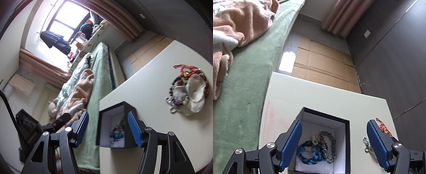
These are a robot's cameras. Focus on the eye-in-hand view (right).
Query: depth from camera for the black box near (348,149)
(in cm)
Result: About 19.8 centimetres
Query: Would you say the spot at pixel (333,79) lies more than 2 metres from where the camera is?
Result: No
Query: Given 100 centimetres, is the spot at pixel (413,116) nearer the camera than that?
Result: Yes
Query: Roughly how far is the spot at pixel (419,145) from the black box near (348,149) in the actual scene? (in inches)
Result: About 24.7 inches
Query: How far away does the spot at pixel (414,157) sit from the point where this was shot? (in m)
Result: About 0.054 metres
